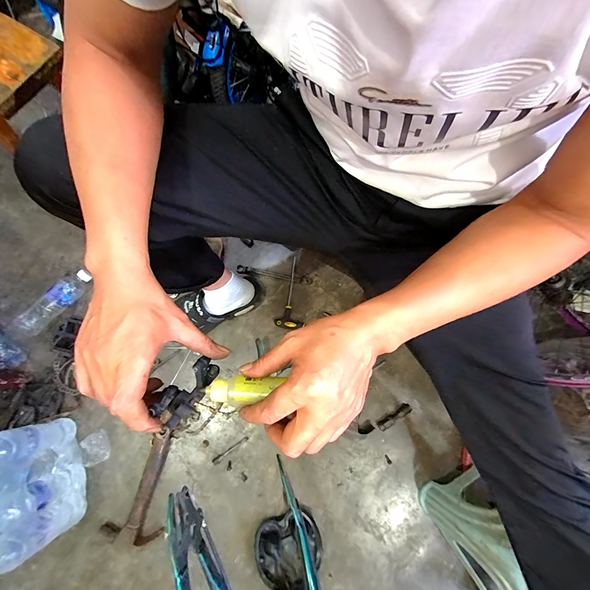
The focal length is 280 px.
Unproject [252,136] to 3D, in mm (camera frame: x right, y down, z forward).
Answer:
(-56, -209, 371)

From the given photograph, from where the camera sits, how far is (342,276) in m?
0.794

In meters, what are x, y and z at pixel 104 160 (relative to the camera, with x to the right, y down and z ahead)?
(-0.183, -0.129, 0.266)

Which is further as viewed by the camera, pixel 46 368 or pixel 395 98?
pixel 46 368

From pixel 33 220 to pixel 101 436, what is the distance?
656 millimetres

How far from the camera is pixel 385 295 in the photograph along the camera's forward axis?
0.934ft

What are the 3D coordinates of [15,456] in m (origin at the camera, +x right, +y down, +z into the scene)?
(-0.554, 0.320, 0.538)

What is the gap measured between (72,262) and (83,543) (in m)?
0.706

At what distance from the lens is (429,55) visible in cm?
16.0

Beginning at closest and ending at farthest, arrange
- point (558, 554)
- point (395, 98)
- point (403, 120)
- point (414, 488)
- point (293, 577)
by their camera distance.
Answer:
point (395, 98) → point (403, 120) → point (558, 554) → point (293, 577) → point (414, 488)

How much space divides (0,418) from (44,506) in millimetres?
265

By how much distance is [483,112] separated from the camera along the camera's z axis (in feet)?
0.649

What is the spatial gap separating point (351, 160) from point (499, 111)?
152 millimetres

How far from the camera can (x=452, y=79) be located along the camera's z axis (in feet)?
0.568

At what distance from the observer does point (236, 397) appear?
0.269 meters

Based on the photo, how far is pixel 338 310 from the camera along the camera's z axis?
2.468 ft

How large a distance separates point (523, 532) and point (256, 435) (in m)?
0.523

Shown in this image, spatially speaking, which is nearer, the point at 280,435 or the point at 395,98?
the point at 395,98

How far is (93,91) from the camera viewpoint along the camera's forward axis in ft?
0.862

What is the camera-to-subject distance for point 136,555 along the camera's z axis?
0.601 m

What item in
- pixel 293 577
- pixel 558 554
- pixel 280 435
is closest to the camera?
pixel 280 435

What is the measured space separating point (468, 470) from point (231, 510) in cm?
56.5
